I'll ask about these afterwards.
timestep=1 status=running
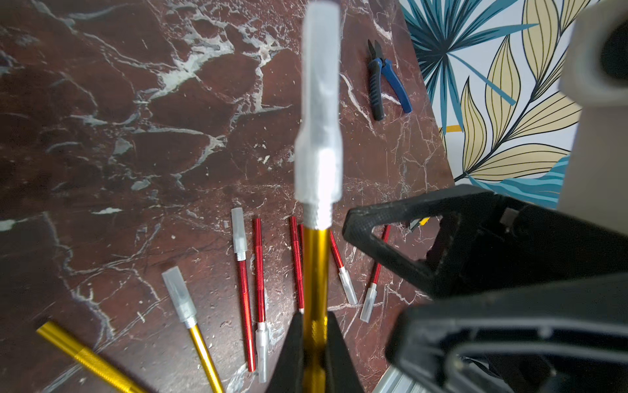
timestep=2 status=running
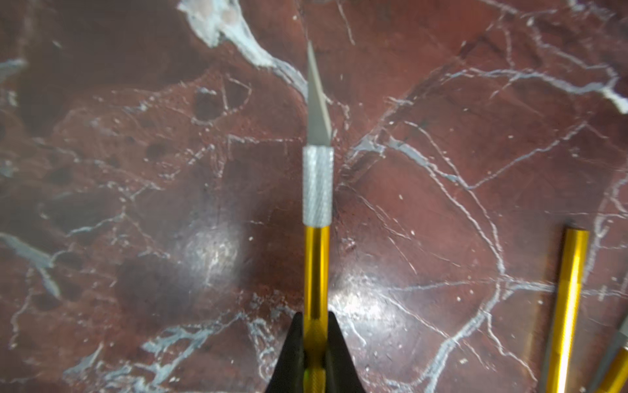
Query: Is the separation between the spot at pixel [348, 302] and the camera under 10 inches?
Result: yes
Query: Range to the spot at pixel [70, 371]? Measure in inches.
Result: around 3.8 inches
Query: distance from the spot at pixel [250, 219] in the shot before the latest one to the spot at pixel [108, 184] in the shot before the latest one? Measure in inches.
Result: around 4.5 inches
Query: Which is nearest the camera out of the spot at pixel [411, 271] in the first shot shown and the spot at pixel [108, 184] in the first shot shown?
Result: the spot at pixel [411, 271] in the first shot shown
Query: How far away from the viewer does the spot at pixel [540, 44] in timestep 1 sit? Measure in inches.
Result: around 17.2 inches
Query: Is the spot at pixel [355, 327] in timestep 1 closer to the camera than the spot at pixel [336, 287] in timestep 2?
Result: no
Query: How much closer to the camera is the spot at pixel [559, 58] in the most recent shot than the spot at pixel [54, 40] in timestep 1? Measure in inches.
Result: 2.4 inches
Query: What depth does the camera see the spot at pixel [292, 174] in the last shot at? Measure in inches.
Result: around 3.8 inches
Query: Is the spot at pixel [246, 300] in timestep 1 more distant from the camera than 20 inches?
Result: no
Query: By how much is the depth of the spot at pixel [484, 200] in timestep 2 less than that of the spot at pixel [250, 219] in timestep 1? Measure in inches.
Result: 4.7 inches
